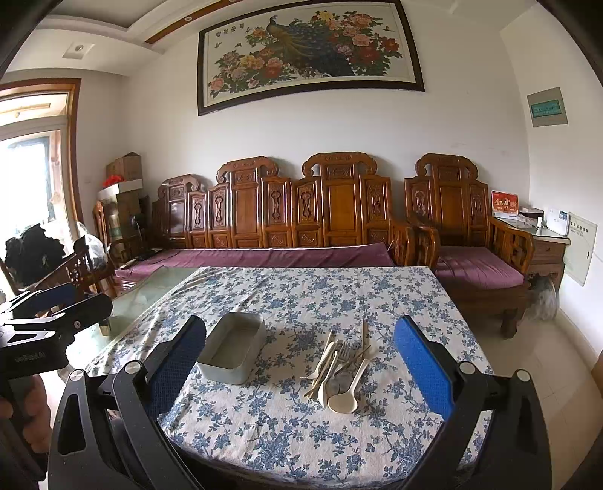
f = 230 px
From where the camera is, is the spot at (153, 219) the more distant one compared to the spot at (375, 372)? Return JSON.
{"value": true}

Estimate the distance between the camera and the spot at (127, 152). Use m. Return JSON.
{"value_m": 1.81}

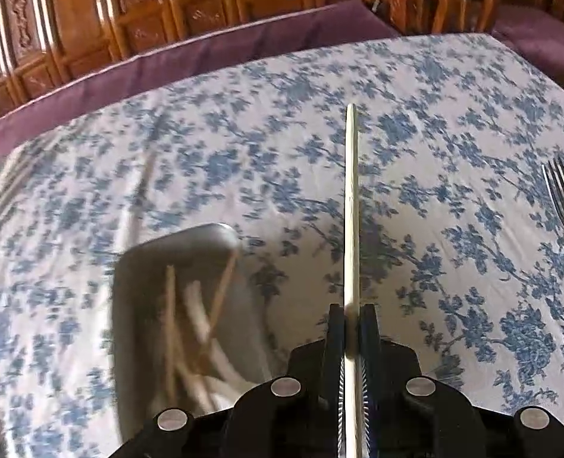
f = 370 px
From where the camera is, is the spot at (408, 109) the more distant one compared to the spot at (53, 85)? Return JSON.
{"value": false}

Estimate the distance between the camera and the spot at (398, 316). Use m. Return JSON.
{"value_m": 0.29}

